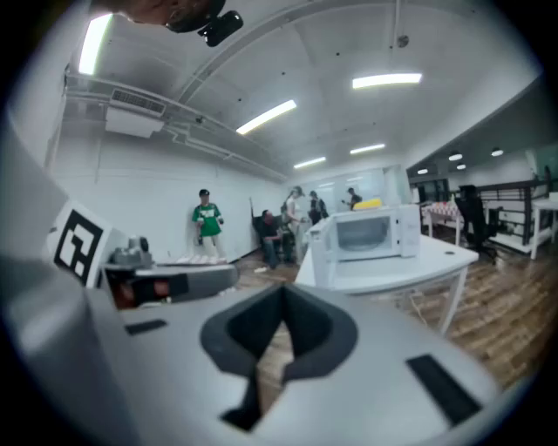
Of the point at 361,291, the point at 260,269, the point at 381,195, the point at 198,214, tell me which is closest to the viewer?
the point at 361,291

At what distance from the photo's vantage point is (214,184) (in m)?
3.07

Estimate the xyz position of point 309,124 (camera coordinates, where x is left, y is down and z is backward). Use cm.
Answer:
(-86.4, -303.7, -352.2)

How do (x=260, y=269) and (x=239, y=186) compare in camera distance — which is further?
(x=239, y=186)

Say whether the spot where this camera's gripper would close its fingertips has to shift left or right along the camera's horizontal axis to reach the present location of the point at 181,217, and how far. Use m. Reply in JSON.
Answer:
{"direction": "left", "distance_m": 2.007}

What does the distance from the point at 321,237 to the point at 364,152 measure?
600.4 centimetres

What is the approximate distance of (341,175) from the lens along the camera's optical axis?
16.624ft

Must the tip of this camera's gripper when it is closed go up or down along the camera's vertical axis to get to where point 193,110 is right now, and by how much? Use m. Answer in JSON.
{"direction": "up", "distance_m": 1.839}

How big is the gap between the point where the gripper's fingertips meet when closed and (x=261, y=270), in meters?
2.70

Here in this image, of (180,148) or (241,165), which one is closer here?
(180,148)

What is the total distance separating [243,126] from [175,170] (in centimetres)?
165.9

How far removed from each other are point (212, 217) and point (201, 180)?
1208 mm

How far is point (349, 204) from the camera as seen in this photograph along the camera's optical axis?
459.1 centimetres

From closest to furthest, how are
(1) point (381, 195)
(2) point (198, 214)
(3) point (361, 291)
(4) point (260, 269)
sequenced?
1. (3) point (361, 291)
2. (2) point (198, 214)
3. (4) point (260, 269)
4. (1) point (381, 195)

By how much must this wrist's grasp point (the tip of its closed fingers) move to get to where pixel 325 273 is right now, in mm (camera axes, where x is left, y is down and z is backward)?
(-134, 99, -246)

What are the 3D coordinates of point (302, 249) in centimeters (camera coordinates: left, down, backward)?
(-38.0, 52.2, -236.2)

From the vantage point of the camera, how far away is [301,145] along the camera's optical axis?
479.4cm

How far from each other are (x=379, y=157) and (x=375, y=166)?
1.451 ft

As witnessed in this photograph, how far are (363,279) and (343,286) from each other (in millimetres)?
93

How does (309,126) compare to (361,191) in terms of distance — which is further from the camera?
(361,191)

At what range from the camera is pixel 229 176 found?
352.3 centimetres

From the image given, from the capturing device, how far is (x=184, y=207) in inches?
92.88

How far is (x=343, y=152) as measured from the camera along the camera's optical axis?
494.9 cm

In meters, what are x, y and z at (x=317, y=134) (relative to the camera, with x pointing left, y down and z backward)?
(-1.308, -3.120, -4.147)

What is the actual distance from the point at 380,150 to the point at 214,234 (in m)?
6.28

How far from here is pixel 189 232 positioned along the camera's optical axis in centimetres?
240.1

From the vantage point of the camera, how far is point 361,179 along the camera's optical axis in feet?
15.47
